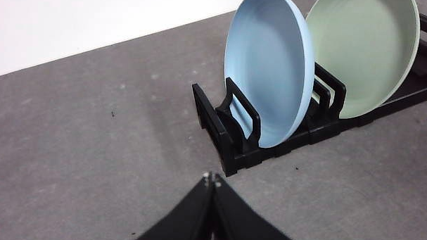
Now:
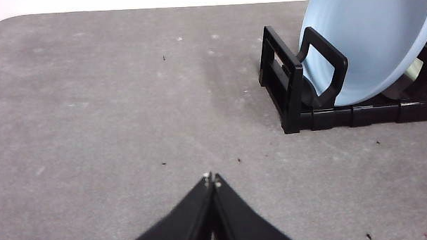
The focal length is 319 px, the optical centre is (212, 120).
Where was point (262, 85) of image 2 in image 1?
[202, 127]
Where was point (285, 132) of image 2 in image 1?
[226, 175]
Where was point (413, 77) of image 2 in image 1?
[317, 103]
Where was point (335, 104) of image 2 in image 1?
[260, 146]
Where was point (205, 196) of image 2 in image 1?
on the gripper
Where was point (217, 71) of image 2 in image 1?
[162, 119]
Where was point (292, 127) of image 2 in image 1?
[231, 170]
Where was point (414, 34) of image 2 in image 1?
[300, 96]
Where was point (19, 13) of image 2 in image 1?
out of view
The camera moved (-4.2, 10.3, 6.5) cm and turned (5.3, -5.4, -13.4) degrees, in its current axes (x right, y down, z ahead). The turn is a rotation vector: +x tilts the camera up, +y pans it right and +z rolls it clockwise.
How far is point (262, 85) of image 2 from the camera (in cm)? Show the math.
Same point in image 1: (202, 127)
Lens distortion: small
Corrected for the turn = (202, 127) rotated by (-5.3, 5.4, 13.4) degrees = (227, 157)
Shift in y = 157 - 85 = 72 px
Pixels from centre = 157 - 120 = 37 px
Depth = (focal length * move down - pixels from centre * move ahead) / shift = (319 * 10.3 - 37 * 6.5) / 72 = (3285.7 - 240.5) / 72 = 3045.2 / 72 = 42.3 cm
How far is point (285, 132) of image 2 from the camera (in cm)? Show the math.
Same point in image 1: (226, 175)
Lens distortion: small
Corrected for the turn = (226, 175) rotated by (-5.3, 5.4, 13.4) degrees = (240, 212)
Shift in y = 212 - 132 = 80 px
Pixels from centre = 212 - 120 = 92 px
Depth = (focal length * move down - pixels from centre * move ahead) / shift = (319 * 10.3 - 92 * 6.5) / 80 = (3285.7 - 598) / 80 = 2687.7 / 80 = 33.6 cm
